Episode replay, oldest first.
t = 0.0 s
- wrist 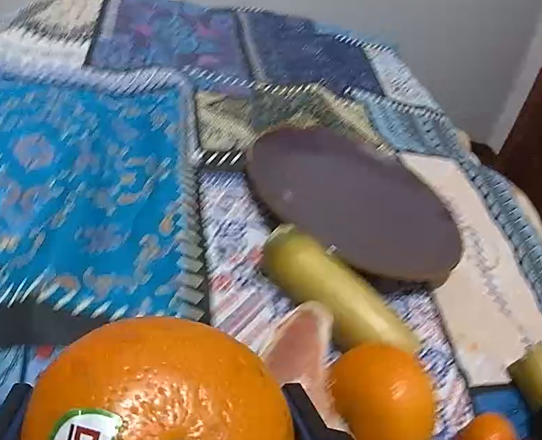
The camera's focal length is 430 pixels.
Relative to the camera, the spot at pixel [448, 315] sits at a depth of 11.4 in.
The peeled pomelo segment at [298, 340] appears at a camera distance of 8.1 in.
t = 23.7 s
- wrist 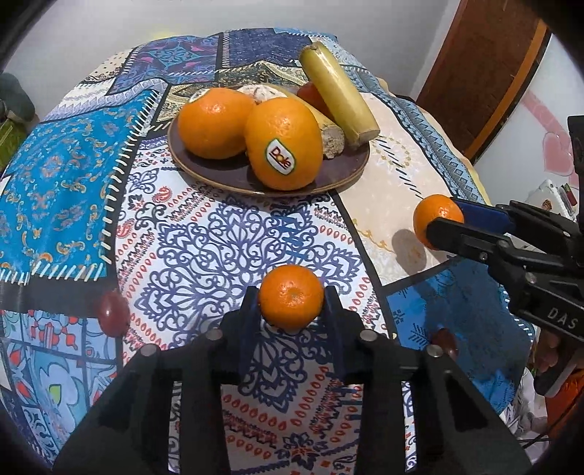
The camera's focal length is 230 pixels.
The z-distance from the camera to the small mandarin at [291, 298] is 4.0 in.
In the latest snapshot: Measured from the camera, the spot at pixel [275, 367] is 4.1 in away.
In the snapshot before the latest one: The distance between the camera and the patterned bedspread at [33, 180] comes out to 9.8 in.
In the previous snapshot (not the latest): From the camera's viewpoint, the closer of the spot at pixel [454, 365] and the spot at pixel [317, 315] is the spot at pixel [317, 315].
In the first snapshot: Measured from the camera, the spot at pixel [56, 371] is 3.1 in away.
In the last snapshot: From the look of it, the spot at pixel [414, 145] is 9.7 in from the camera.
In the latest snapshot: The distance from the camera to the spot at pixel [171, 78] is 10.1 in.
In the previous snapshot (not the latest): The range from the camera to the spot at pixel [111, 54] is 16.8 in.
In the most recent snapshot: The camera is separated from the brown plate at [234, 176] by 6.4 in.
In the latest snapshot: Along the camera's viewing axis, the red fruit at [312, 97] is 7.5 in out.
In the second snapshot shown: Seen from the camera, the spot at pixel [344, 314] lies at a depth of 3.6 in.
